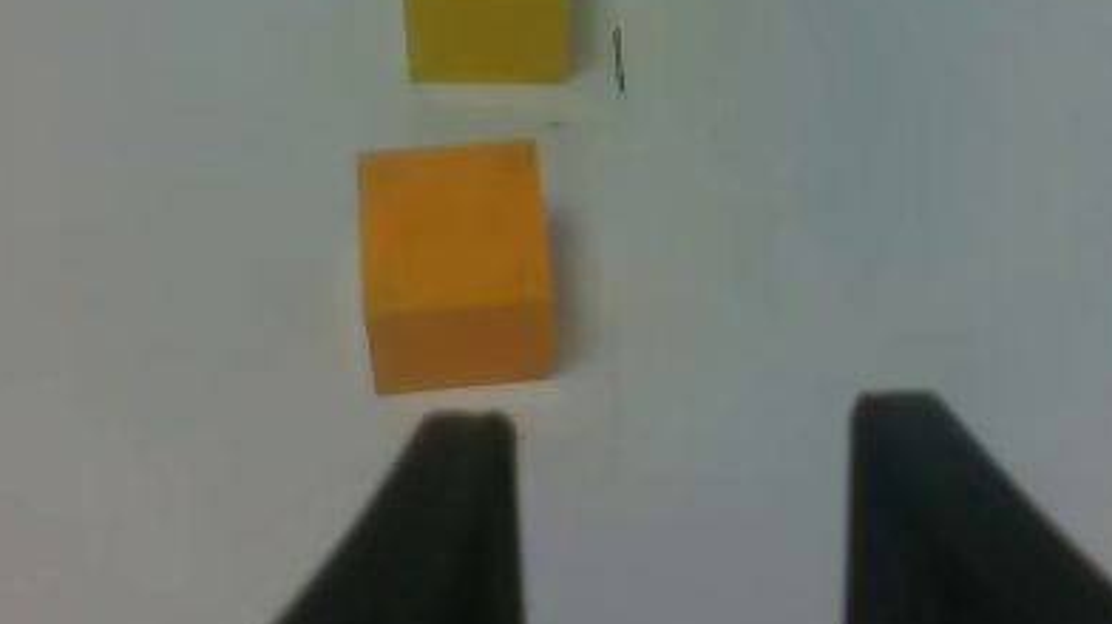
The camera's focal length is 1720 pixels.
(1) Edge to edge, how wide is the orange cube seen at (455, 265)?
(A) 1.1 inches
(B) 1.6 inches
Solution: (B)
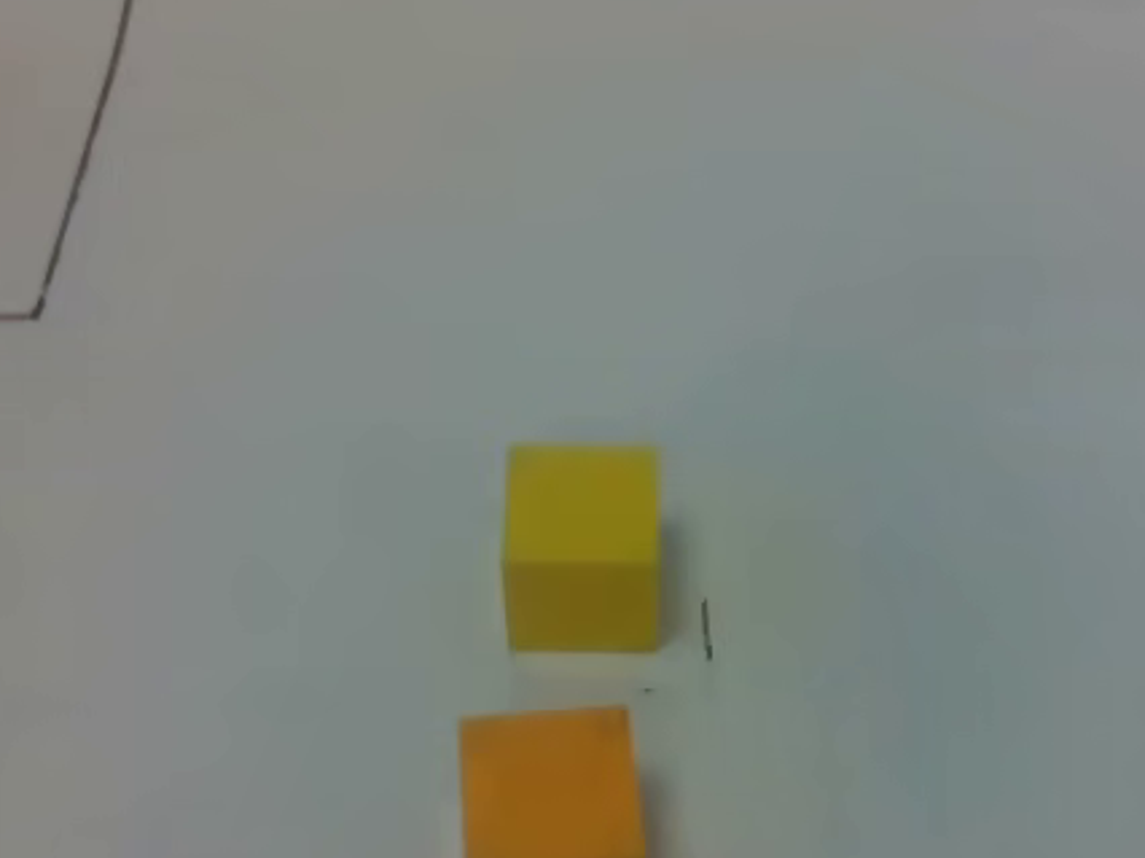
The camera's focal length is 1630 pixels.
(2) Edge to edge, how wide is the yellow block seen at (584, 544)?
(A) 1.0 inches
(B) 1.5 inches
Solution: (B)
